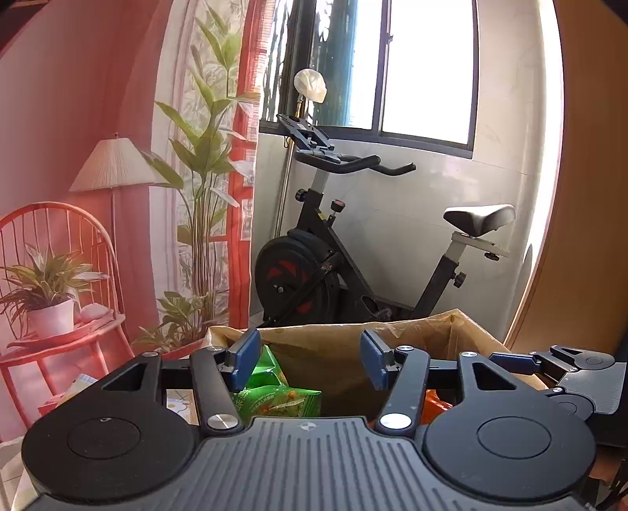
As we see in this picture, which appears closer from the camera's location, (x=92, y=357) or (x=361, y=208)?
(x=92, y=357)

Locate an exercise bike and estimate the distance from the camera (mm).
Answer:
[325, 259], 1086 mm

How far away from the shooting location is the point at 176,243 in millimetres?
754

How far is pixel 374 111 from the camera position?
1.204m

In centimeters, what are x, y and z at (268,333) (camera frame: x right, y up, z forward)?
(-3.9, -6.4, 27.7)

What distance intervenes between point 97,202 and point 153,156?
0.589 feet

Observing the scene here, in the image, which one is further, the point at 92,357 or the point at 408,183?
the point at 408,183

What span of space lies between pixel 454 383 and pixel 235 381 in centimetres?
7.5

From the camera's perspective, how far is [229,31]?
0.624 m

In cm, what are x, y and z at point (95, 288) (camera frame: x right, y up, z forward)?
(-52.0, -5.4, 57.9)

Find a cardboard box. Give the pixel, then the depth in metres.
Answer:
(417, 334), 0.294 metres

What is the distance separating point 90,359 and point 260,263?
809 millimetres

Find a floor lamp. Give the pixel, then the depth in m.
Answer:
(114, 164), 0.536 m

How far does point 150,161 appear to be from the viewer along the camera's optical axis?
2.014 ft

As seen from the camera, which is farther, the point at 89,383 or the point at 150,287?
the point at 150,287

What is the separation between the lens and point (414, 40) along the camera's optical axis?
0.991 meters

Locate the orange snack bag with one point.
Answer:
(435, 400)

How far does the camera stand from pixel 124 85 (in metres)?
0.467

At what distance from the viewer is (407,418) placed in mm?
61

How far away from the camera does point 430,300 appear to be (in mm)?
859

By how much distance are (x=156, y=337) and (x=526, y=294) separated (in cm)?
95.3

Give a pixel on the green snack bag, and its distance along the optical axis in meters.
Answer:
(274, 393), 0.187 meters
